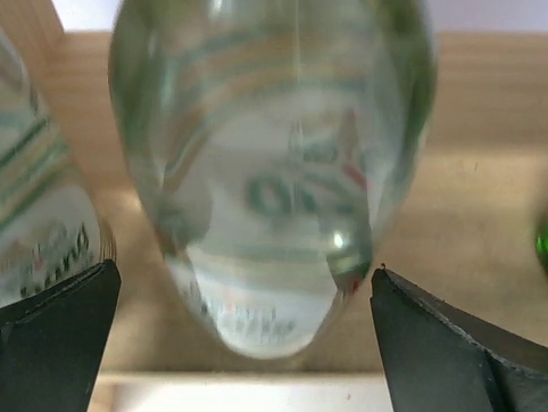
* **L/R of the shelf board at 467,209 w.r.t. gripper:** right
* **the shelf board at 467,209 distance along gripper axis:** 0.052 m
